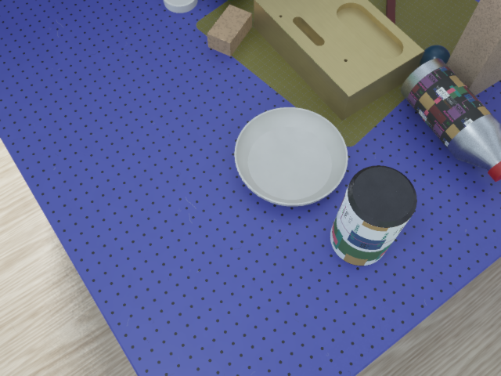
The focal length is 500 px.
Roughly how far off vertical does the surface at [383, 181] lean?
Approx. 90 deg.

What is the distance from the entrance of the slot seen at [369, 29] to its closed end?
Approx. 0.4 inches.

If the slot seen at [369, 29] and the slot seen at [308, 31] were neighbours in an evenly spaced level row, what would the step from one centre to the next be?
Approx. 3.2 inches.

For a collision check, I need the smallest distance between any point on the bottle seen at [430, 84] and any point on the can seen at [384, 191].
Approx. 4.9 inches.

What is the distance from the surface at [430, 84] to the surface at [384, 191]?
Approx. 8.3 inches.

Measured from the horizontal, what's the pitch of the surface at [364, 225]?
Approx. 89 deg.

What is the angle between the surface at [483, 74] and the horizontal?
Approx. 90 deg.

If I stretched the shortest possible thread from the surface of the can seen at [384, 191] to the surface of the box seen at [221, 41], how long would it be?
Approx. 11.1 inches.

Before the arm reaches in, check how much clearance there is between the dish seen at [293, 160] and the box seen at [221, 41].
Approx. 4.8 inches.

